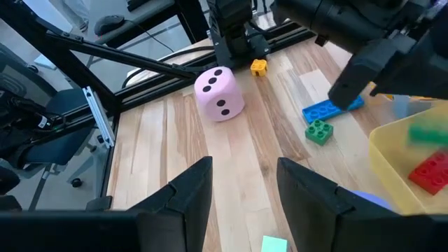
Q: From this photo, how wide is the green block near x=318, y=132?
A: 1.5 in
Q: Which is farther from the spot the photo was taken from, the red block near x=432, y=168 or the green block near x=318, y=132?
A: The green block
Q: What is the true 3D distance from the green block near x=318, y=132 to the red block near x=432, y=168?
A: 5.7 in
